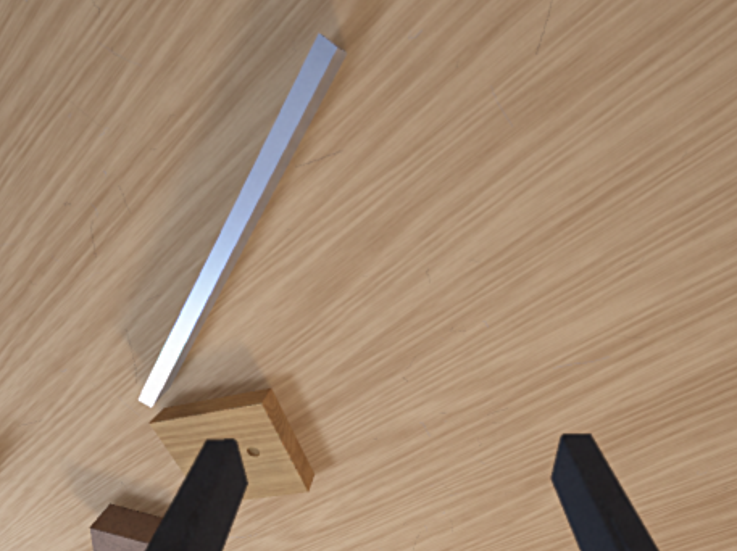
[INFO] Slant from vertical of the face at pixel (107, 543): 90°
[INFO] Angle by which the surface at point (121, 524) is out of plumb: 0°
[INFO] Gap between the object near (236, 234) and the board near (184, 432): 1.7 centimeters
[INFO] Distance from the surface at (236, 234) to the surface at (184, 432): 18.0 centimeters
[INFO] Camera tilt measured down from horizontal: 67°
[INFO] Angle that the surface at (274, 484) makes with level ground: 0°
